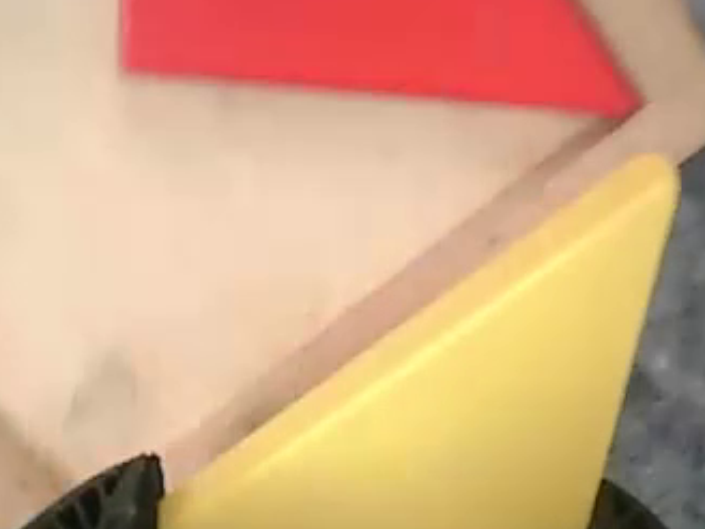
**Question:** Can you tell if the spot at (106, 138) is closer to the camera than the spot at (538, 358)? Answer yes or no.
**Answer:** no

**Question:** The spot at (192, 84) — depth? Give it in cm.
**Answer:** approximately 14.5 centimeters

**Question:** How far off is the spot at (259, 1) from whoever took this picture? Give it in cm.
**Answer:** approximately 14.1 centimeters

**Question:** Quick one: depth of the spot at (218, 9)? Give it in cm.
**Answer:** approximately 14.0 centimeters

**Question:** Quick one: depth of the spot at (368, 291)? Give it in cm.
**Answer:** approximately 15.6 centimeters

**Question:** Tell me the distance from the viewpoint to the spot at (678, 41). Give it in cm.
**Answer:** approximately 15.1 centimeters

